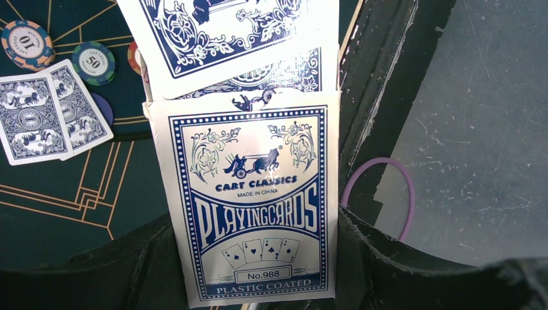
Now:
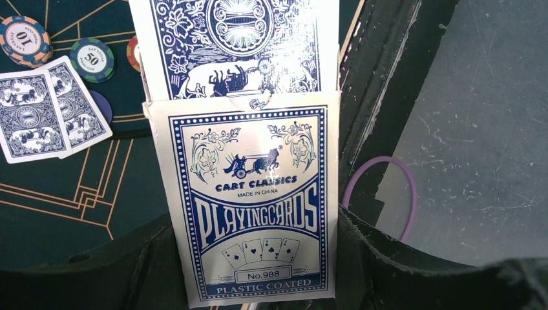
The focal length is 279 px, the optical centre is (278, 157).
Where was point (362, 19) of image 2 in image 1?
[360, 22]
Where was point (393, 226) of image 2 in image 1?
[392, 226]
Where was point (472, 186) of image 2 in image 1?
[470, 187]
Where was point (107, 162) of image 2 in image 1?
[108, 164]
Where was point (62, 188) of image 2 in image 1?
[63, 190]
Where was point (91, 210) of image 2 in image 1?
[92, 211]
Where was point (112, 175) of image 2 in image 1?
[112, 177]
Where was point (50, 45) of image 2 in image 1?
[52, 49]
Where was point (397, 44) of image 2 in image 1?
[394, 47]
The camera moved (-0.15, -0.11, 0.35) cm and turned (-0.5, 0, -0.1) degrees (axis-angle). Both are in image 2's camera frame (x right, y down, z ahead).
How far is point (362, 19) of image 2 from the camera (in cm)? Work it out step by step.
In image 1: (360, 22)
Lens distortion: small
Corrected for the turn = (360, 22) rotated by (0.5, 0, 0.1) degrees = (361, 19)
Shift in x = 361 - 362 = -1 px, too small to triangulate
Estimated depth ≈ 32.9 cm
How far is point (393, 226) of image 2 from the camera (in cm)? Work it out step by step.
In image 1: (392, 226)
Lens distortion: small
Corrected for the turn = (392, 226) rotated by (0.5, 0, 0.1) degrees = (392, 224)
Shift in y = 224 - 226 = -2 px, too small to triangulate
Estimated depth ≈ 39.1 cm
